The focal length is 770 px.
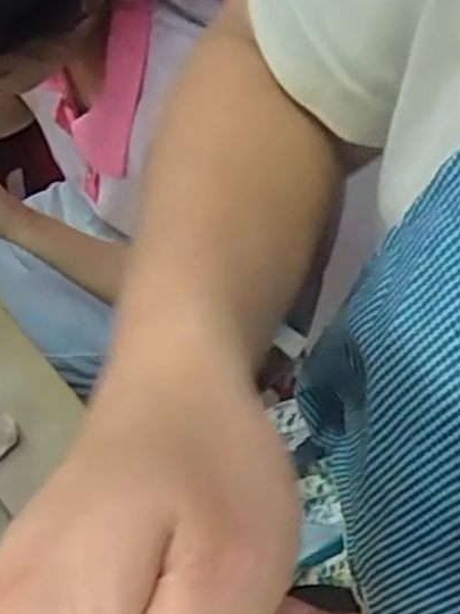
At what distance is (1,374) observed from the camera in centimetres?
66.6

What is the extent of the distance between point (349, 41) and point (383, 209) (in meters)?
0.063

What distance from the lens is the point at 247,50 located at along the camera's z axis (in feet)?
1.084

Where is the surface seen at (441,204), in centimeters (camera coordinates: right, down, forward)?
(6.0, -2.8, 23.3)

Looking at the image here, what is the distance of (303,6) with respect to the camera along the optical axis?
0.287 metres

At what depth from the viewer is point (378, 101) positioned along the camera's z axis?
292 mm

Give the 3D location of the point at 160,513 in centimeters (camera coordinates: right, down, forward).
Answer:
(-1.3, 3.7, 13.4)

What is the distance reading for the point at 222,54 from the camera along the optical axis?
0.331 metres

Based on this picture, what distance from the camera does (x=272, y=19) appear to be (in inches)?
11.78

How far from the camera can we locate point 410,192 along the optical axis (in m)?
0.288

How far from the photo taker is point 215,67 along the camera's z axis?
0.327 metres

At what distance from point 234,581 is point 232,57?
24.6 centimetres

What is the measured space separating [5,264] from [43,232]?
0.704ft

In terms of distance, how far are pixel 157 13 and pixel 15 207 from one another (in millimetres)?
217

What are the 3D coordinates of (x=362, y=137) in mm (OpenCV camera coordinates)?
(49, -62, 309)

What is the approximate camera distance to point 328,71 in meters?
0.293
